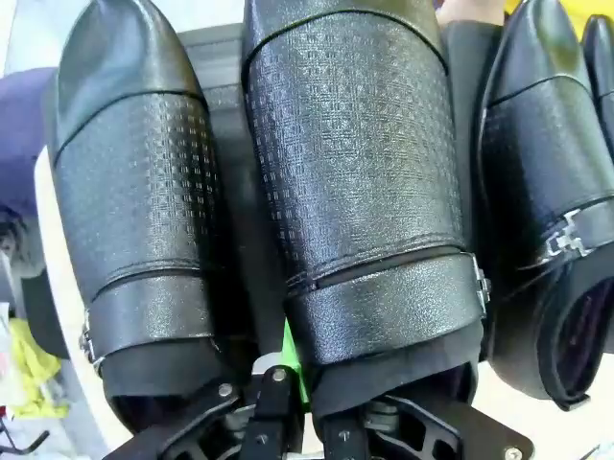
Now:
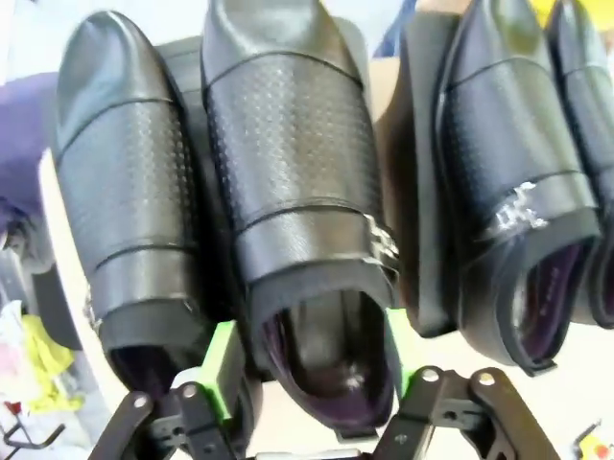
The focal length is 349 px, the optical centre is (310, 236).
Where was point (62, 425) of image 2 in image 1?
[47, 432]
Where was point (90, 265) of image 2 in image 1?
[91, 288]
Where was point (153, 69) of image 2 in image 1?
[176, 56]
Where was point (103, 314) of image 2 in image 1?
[106, 352]
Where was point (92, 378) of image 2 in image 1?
[79, 387]
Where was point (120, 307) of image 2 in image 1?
[129, 345]
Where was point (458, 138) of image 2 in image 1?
[502, 157]
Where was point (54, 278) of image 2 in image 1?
[44, 283]
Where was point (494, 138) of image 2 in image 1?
[544, 160]
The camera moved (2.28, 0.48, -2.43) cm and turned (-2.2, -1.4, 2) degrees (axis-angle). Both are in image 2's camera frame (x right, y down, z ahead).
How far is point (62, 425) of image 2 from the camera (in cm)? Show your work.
Match in image 1: (47, 432)
Lens distortion: too large to triangulate
Estimated depth ≈ 118.8 cm
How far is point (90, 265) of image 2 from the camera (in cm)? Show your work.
Match in image 1: (91, 288)
Lens distortion: too large to triangulate
Estimated depth ≈ 14.3 cm
